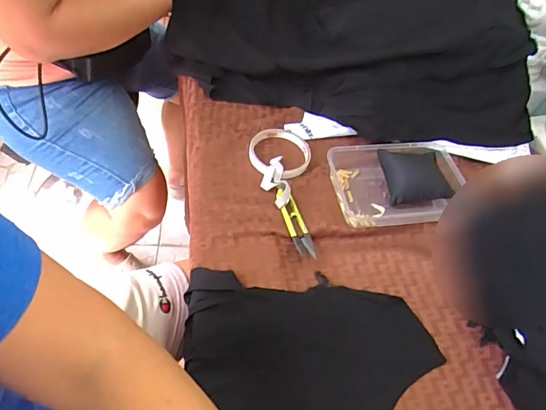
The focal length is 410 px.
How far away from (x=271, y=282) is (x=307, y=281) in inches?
1.77

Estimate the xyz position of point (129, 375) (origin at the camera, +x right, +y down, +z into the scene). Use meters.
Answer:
(-0.098, 0.116, 0.271)

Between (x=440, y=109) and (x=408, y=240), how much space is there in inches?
8.86

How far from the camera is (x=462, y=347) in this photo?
0.46 metres

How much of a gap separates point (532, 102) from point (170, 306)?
2.597 ft

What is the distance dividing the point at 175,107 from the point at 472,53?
0.71 m

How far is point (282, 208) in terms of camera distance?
51.2 centimetres

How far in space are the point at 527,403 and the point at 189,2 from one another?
81.2 centimetres

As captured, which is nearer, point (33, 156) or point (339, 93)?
point (339, 93)

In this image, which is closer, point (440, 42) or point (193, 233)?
point (193, 233)

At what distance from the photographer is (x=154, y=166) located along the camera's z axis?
0.81 metres

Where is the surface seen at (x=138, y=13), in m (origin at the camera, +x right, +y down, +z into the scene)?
(-0.197, -0.280, 0.592)

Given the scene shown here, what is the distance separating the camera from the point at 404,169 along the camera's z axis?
532mm

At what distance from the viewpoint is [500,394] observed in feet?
1.44

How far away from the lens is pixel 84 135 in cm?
73.0

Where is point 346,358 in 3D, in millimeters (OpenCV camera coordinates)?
(77, 161, 429)

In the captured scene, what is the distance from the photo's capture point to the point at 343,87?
2.072ft

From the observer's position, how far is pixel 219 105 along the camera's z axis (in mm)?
606

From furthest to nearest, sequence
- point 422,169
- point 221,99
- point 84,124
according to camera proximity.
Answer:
point 84,124 → point 221,99 → point 422,169

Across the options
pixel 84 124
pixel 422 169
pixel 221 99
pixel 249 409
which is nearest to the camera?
pixel 249 409

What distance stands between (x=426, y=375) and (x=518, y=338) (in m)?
0.10

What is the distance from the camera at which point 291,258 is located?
49.3cm

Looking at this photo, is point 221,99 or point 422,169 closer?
point 422,169
